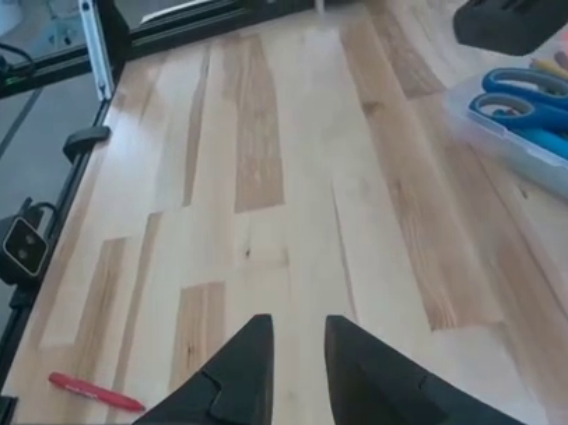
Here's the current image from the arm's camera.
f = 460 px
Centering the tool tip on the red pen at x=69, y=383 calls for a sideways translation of 14.7 centimetres left.
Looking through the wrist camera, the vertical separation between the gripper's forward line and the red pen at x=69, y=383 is 14.7 centimetres down.
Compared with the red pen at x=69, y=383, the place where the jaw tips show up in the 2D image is higher.
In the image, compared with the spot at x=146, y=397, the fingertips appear higher.
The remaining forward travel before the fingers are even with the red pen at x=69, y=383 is 17.9 centimetres.
